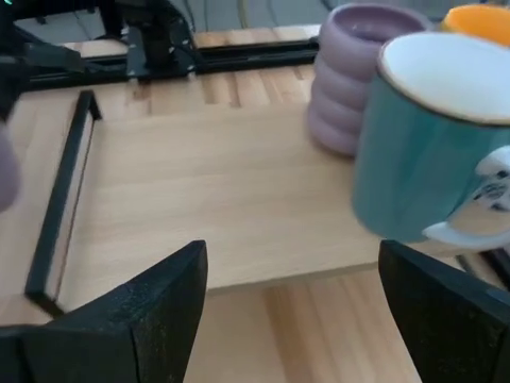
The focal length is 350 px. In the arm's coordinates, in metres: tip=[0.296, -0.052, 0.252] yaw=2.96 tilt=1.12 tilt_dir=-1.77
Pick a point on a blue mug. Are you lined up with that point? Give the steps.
Blue mug: at (462, 99)
Going straight down, the gripper lands at: (276, 373)
Offset right in the image ≈ 0.092 m
Offset up in the image ≈ 0.096 m
Image right, in the arm's axes = (cos(yaw), sin(yaw)) = (cos(2.96), sin(2.96)) = (-0.984, 0.181)
Image up, in the arm's axes = (-sin(yaw), cos(yaw)) = (-0.181, -0.984)
Move = offset right × image right + offset up × image up = 0.092 × (-0.984, 0.181) + 0.096 × (-0.181, -0.984) = (-0.108, -0.078) m
Target = tip + move = (0.296, -0.052) + (-0.108, -0.078) = (0.188, -0.130) m
Length of the move = √((-0.108)² + (-0.078)²) = 0.133 m
Lined up (within 0.02 m)? 0.133 ≥ 0.02, so no
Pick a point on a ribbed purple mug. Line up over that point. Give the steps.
Ribbed purple mug: at (360, 26)
Going straight down, the gripper lands at: (276, 373)
Offset right in the image ≈ 0.070 m
Offset up in the image ≈ 0.239 m
Image right, in the arm's axes = (cos(yaw), sin(yaw)) = (cos(2.96), sin(2.96)) = (-0.984, 0.181)
Image up, in the arm's axes = (-sin(yaw), cos(yaw)) = (-0.181, -0.984)
Move = offset right × image right + offset up × image up = 0.070 × (-0.984, 0.181) + 0.239 × (-0.181, -0.984) = (-0.112, -0.223) m
Target = tip + move = (0.296, -0.052) + (-0.112, -0.223) = (0.184, -0.275) m
Length of the move = √((-0.112)² + (-0.223)²) = 0.250 m
Lined up before moving (within 0.02 m)? 0.250 ≥ 0.02, so no
